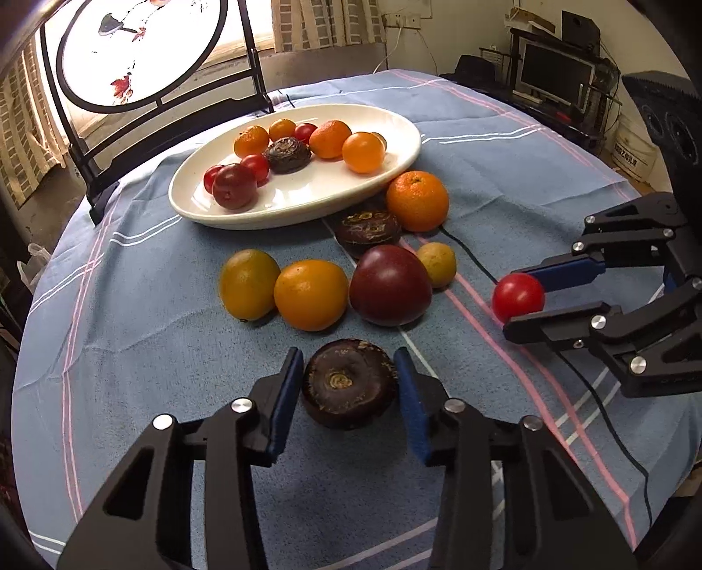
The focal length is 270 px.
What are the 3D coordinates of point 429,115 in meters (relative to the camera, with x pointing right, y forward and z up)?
(0.129, 0.345, 0.270)

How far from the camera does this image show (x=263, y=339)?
0.472ft

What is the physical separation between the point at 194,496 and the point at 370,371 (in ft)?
0.372

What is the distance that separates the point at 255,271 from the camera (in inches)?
5.39

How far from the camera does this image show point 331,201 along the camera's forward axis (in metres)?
0.162

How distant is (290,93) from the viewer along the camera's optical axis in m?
0.498

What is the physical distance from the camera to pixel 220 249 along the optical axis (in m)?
0.193

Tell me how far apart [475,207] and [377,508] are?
0.209m

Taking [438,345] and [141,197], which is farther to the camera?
[141,197]

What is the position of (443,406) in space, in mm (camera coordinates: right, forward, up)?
(31, 76, -37)

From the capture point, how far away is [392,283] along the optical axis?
0.121 metres

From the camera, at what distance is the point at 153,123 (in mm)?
722

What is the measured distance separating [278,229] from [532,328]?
18.1 cm

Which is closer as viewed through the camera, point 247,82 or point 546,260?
point 546,260

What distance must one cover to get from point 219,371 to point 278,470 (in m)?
0.063

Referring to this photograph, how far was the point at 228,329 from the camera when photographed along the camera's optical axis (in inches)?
5.93

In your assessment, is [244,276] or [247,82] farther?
[247,82]

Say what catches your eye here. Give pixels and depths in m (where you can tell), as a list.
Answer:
- round painted screen [145, 48]
- thin black cable [609, 423]
- white oval plate [306, 205]: 0.159 m
- red tomato [518, 297]: 0.109 m
- blue striped cloth [153, 350]: 0.141 m
- dark red fruit [390, 285]: 0.121 m
